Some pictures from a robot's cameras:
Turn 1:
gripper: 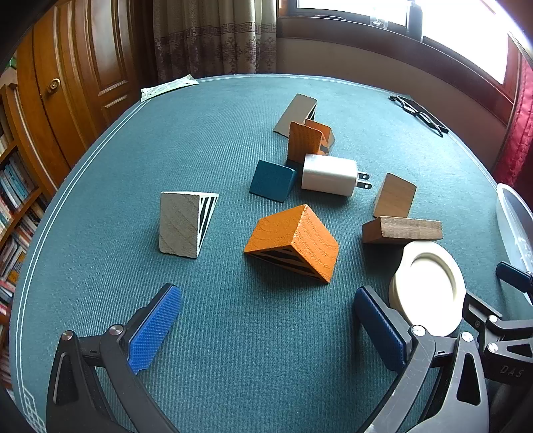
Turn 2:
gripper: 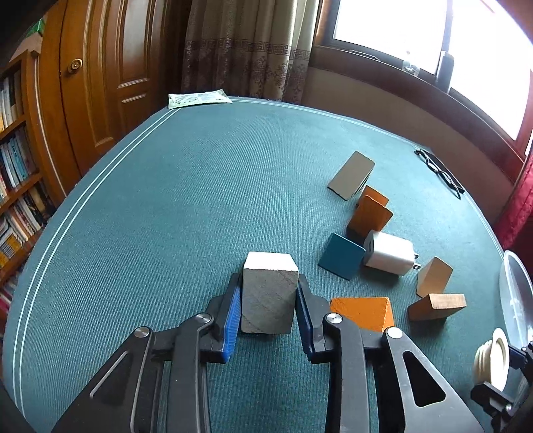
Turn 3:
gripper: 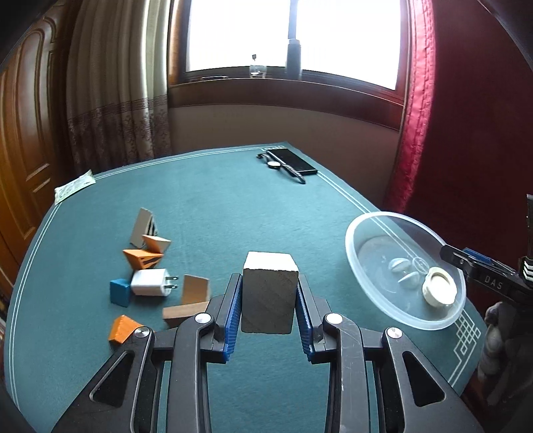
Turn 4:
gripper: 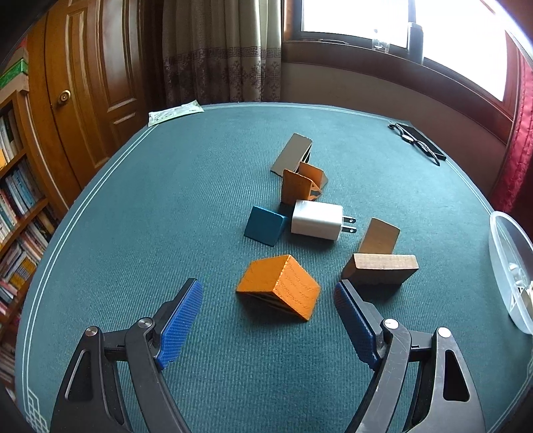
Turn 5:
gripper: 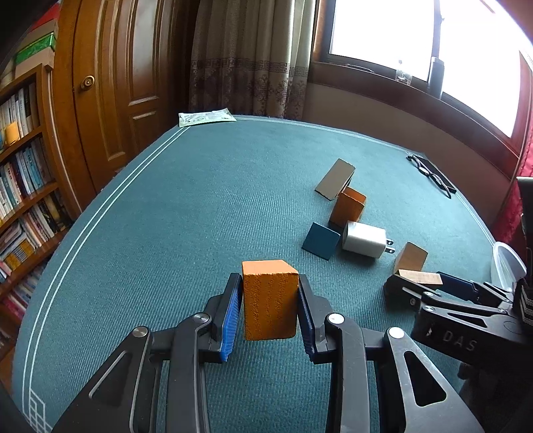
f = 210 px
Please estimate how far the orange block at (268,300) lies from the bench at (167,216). around 6.2 inches
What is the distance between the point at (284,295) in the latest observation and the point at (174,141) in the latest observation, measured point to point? around 14.9 inches
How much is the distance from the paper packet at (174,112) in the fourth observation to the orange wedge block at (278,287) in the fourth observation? around 20.4 inches
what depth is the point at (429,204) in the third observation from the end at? around 19.4 inches
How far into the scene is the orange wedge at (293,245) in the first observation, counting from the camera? around 3.9 inches
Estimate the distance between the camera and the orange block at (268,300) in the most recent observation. around 4.0 inches
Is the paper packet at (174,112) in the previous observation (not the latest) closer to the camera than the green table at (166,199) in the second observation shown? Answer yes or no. no
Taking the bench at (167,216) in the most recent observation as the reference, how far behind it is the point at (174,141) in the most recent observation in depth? around 6.0 inches
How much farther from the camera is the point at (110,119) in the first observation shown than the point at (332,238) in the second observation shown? 22.6 inches
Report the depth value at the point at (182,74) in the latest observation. around 33.2 inches
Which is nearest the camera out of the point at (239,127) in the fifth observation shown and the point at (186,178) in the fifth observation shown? the point at (186,178) in the fifth observation shown
